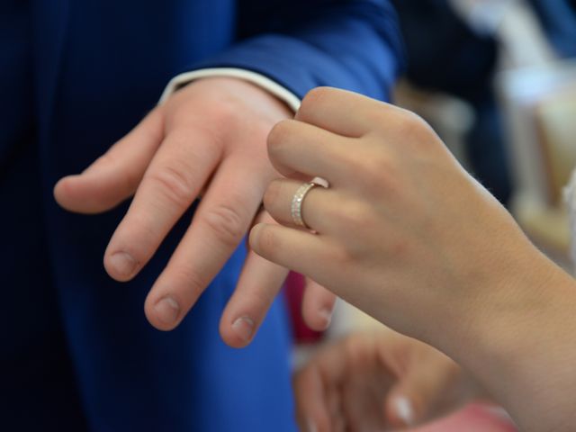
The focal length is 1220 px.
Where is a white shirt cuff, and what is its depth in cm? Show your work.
Location: (233, 75)
Opposite edges: (172, 78), (298, 98)
Size in pixels = √((298 - 172)² + (98 - 78)²) = 128 px
Physical size ≈ 6.4 cm
Distance from the camera = focal length × physical size / size in pixels = 1220 × 6.4 / 128 = 61.0 cm
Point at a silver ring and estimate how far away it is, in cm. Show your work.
Location: (300, 202)
Opposite edges: (295, 224), (306, 183)
Size in pixels = √((306 - 295)² + (224 - 183)²) = 42 px
Physical size ≈ 1.8 cm
Distance from the camera = focal length × physical size / size in pixels = 1220 × 1.8 / 42 = 52.3 cm
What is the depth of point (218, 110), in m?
0.588
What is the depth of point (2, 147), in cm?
61.7
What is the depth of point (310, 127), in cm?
51.7
